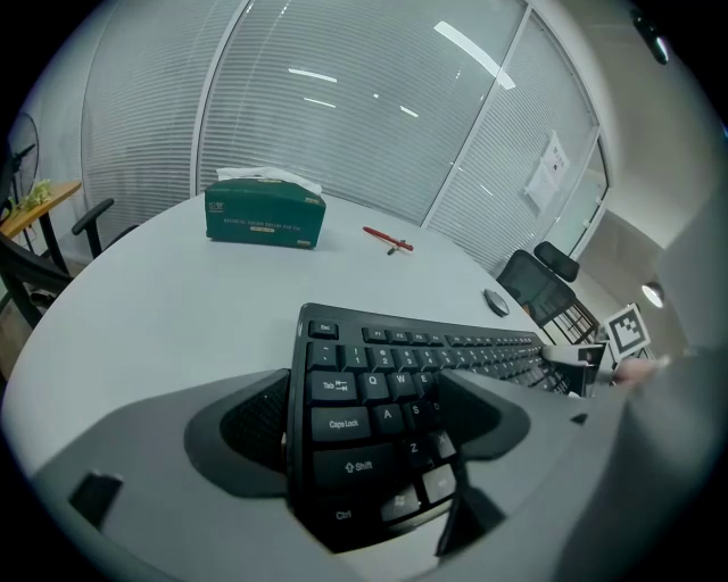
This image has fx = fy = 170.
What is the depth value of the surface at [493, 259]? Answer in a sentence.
Relative to the camera, the surface at [493, 259] sits at a depth of 103.2 cm.
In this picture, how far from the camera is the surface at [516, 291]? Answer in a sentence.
From the viewpoint of this photo, the surface at [516, 291] is 88.9 cm away.
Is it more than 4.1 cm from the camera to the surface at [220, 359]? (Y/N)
Y
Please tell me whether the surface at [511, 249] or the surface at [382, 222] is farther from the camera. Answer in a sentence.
Of the surface at [511, 249] and the surface at [382, 222], the one with the larger depth is the surface at [511, 249].
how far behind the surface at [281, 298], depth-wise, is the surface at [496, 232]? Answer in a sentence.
The extra depth of the surface at [496, 232] over the surface at [281, 298] is 72.1 cm.
